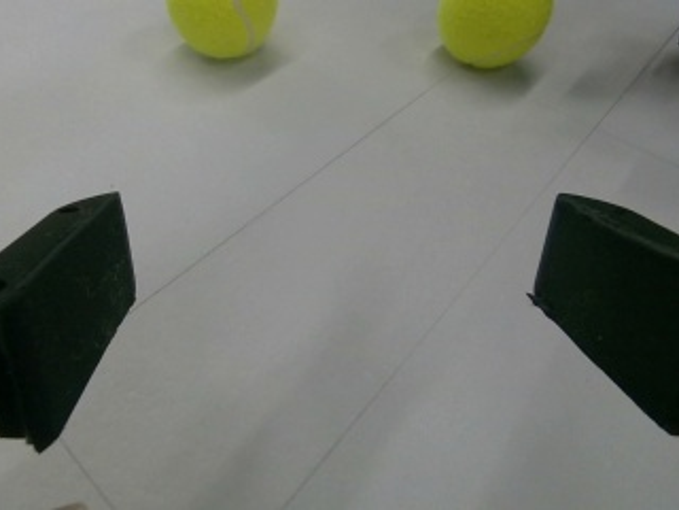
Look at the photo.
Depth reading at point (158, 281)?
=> 18.4 centimetres
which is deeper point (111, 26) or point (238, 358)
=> point (111, 26)
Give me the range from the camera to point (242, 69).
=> 28.8 centimetres
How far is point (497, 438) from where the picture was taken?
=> 16.2 centimetres
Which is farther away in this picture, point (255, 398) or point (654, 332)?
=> point (255, 398)
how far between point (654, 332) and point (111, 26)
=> 35.2 centimetres
